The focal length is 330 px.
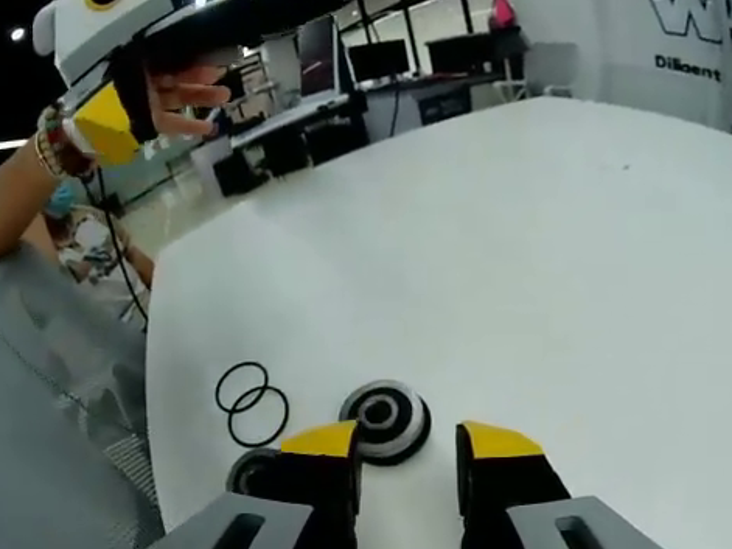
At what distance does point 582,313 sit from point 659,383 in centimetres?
7.3

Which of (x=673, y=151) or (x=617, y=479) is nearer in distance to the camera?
(x=617, y=479)

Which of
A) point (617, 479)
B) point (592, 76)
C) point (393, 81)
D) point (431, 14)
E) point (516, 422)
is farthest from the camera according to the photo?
point (431, 14)

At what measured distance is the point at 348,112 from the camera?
720 mm

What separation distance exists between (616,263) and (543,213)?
3.98 inches

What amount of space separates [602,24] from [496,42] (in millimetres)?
809

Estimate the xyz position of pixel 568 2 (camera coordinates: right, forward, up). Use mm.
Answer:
(1243, 1273, 1789)

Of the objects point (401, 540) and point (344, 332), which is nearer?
point (401, 540)

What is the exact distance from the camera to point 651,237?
210 millimetres

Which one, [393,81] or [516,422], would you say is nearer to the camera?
[516,422]

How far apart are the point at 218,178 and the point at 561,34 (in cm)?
364.0

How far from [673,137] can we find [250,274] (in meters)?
0.791

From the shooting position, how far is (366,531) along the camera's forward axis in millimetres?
115

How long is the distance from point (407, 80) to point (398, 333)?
102.30 inches

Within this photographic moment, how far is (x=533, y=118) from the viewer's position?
61.8cm

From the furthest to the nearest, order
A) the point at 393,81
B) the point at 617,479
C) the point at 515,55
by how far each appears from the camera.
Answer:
1. the point at 393,81
2. the point at 515,55
3. the point at 617,479

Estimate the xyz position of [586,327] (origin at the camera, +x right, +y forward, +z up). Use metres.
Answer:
(0.135, 0.168, -0.035)

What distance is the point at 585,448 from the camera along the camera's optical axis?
0.372 feet

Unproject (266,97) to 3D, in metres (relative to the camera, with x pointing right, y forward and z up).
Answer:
(-1.457, 3.958, 2.417)

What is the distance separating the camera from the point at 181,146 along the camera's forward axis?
4.173 m

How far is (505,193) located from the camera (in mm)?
338

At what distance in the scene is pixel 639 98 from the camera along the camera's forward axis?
0.671m

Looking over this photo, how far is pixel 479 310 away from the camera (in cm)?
21.0
